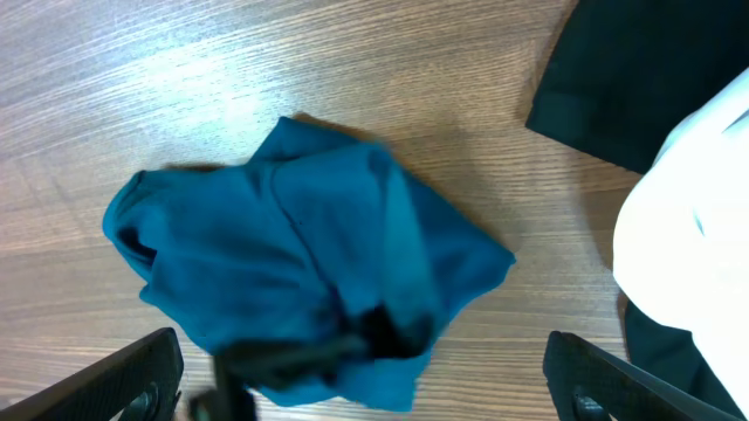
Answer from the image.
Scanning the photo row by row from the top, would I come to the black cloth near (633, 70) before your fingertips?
Yes.

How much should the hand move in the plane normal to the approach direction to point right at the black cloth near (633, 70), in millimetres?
149mm to the right; 54mm up.

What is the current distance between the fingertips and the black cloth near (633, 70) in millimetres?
Roughly 223mm.

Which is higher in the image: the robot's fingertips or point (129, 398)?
The robot's fingertips.

